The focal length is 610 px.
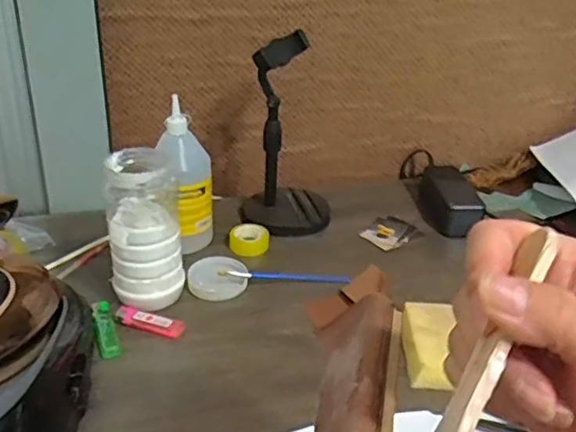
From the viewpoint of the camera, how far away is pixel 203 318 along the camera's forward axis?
0.670 meters

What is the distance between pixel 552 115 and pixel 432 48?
9.85 inches

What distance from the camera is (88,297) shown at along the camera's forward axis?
0.694 metres

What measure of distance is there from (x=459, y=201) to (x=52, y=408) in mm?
574

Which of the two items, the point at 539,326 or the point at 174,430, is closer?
the point at 539,326

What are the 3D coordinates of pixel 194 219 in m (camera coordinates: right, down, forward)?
(-0.116, 0.004, 0.752)

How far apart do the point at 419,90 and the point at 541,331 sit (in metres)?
0.783

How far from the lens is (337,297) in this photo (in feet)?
2.287

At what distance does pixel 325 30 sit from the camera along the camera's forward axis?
86.4cm

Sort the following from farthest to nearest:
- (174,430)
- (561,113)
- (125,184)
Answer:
(561,113) > (125,184) > (174,430)

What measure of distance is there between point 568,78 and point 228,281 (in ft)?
2.147

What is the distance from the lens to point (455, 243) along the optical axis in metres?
0.816

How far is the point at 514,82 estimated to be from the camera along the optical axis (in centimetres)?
96.5

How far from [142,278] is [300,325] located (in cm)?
17.7

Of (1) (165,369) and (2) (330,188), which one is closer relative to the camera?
(1) (165,369)

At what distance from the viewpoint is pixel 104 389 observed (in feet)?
1.874

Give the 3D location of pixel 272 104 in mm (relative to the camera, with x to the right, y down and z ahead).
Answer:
(-20, -143, 777)

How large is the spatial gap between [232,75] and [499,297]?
722 mm

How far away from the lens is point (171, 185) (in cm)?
62.1

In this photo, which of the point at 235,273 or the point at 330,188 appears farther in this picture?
the point at 330,188

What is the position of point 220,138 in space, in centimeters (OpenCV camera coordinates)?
(-10.2, -11.7, 91.0)

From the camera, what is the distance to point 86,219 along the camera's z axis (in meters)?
0.859

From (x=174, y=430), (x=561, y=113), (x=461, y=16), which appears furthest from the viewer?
(x=561, y=113)
